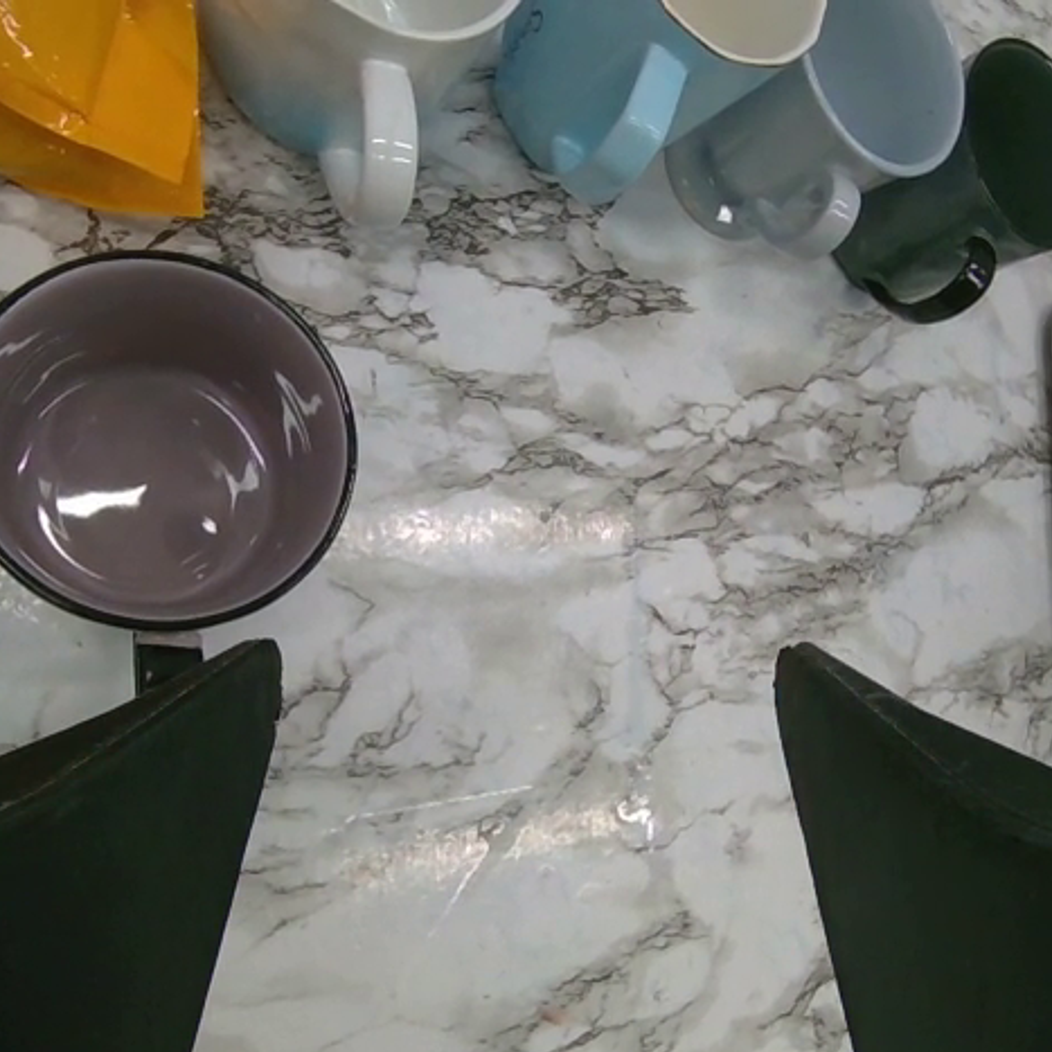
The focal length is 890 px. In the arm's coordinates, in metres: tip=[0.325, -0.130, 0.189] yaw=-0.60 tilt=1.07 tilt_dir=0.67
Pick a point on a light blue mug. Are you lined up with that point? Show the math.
Light blue mug: pixel (604, 79)
Going straight down, the gripper lands at: (300, 661)
Gap right in the image ≈ 0.071 m
Gap up in the image ≈ 0.185 m
Image right, in the arm's axes = (cos(yaw), sin(yaw)) = (cos(-0.60), sin(-0.60)) = (0.825, -0.565)
Image up, in the arm's axes = (-sin(yaw), cos(yaw)) = (0.565, 0.825)
Move = gap right * image right + gap up * image up = 0.071 * (0.825, -0.565) + 0.185 * (0.565, 0.825) = (0.163, 0.113) m
New position = tip + move = (0.325, -0.130) + (0.163, 0.113) = (0.488, -0.017) m
Distance to move = sqrt(0.163^2 + 0.113^2) = 0.198 m
Lined up (within 0.02 m)? 0.198 >= 0.02, so no
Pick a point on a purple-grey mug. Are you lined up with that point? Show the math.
Purple-grey mug: pixel (147, 429)
Going straight down, the gripper lands at: (300, 661)
Gap right in the image ≈ -0.052 m
Gap up in the image ≈ 0.072 m
Image right, in the arm's axes = (cos(yaw), sin(yaw)) = (cos(-0.60), sin(-0.60)) = (0.825, -0.565)
Image up, in the arm's axes = (-sin(yaw), cos(yaw)) = (0.565, 0.825)
Move = gap right * image right + gap up * image up = -0.052 * (0.825, -0.565) + 0.072 * (0.565, 0.825) = (-0.002, 0.089) m
New position = tip + move = (0.325, -0.130) + (-0.002, 0.089) = (0.323, -0.041) m
Distance to move = sqrt((-0.002)^2 + 0.089^2) = 0.089 m
Lined up (within 0.02 m)? 0.089 >= 0.02, so no
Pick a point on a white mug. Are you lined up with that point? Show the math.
White mug: pixel (334, 77)
Going straight down, the gripper lands at: (300, 661)
Gap right in the image ≈ -0.011 m, after correcting for the viewing angle (in raw pixels, the point is right of the landing spot)
Gap up in the image ≈ 0.169 m
Image right, in the arm's axes = (cos(yaw), sin(yaw)) = (cos(-0.60), sin(-0.60)) = (0.825, -0.565)
Image up, in the arm's axes = (-sin(yaw), cos(yaw)) = (0.565, 0.825)
Move = gap right * image right + gap up * image up = -0.011 * (0.825, -0.565) + 0.169 * (0.565, 0.825) = (0.086, 0.146) m
New position = tip + move = (0.325, -0.130) + (0.086, 0.146) = (0.411, 0.016) m
Distance to move = sqrt(0.086^2 + 0.146^2) = 0.169 m
Lined up (within 0.02 m)? 0.169 >= 0.02, so no
